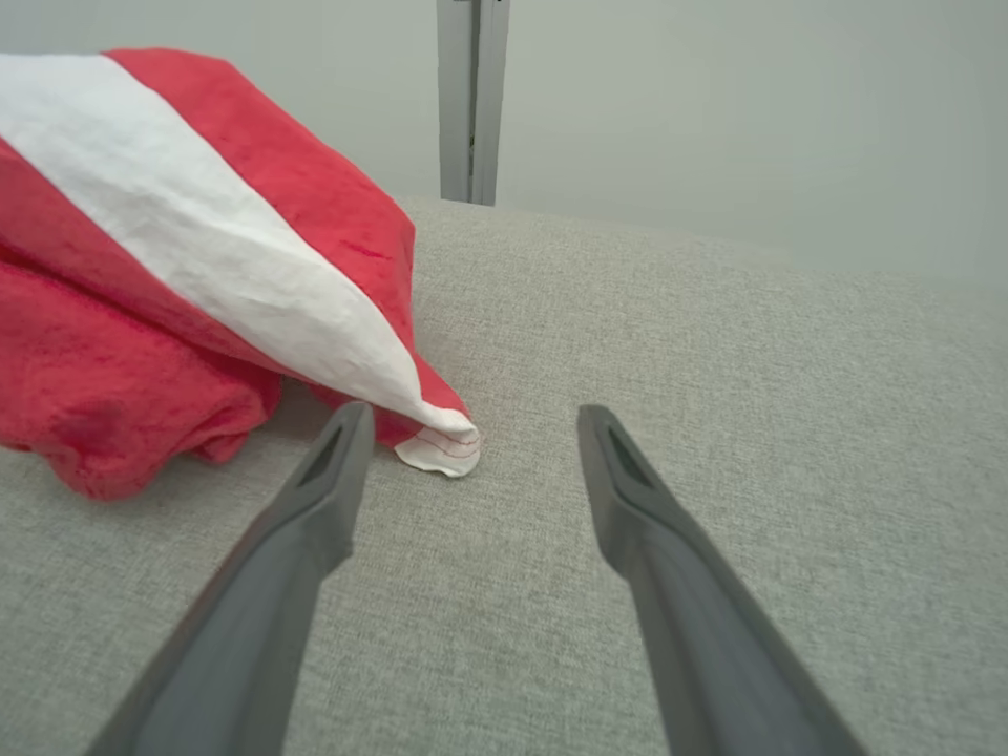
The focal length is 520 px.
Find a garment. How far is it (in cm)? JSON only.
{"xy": [127, 253], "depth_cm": 13.6}
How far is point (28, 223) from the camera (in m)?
0.13
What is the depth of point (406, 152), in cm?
66.6
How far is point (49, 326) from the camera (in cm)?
13.6
